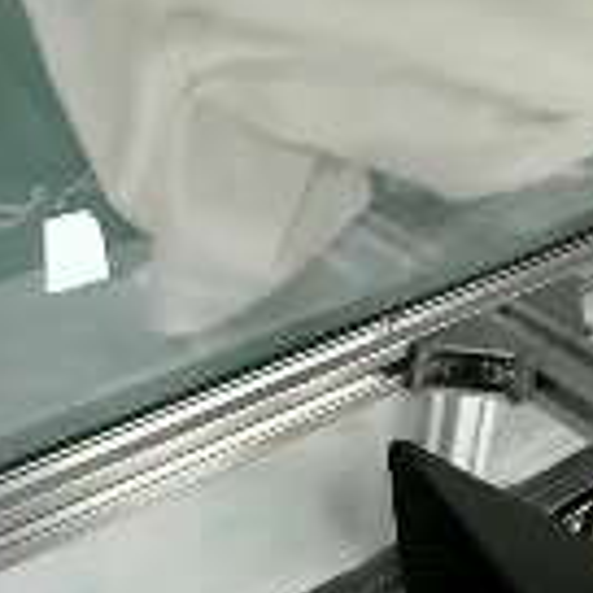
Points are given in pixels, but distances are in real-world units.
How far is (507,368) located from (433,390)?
1.10 inches

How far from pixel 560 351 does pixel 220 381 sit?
0.359ft

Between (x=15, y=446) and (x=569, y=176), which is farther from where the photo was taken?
(x=569, y=176)

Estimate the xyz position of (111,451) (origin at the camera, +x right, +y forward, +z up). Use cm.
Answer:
(-5.4, 30.5, -4.6)

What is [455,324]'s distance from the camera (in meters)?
0.352

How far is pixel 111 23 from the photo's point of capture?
0.238 m

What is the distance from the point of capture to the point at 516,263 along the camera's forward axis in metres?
0.377

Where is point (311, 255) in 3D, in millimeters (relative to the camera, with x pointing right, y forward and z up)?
(4, 315, 12)

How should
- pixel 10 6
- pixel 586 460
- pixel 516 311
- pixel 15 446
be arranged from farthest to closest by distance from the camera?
1. pixel 586 460
2. pixel 516 311
3. pixel 15 446
4. pixel 10 6

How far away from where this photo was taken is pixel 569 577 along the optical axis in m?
0.086

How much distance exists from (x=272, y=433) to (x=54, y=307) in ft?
0.330

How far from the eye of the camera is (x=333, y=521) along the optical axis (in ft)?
1.306

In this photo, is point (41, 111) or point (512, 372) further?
point (512, 372)

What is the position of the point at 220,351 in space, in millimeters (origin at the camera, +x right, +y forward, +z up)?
(-23, 315, -16)

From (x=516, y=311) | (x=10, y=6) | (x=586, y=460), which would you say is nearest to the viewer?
(x=10, y=6)

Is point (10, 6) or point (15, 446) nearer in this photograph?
point (10, 6)

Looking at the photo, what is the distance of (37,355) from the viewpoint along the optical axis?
275 millimetres

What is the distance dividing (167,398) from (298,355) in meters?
0.046

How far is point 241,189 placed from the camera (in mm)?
285

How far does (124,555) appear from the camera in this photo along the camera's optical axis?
332 millimetres

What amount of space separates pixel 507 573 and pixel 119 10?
0.184 meters

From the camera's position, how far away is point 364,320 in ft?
1.134

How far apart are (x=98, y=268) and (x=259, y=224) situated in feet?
0.156
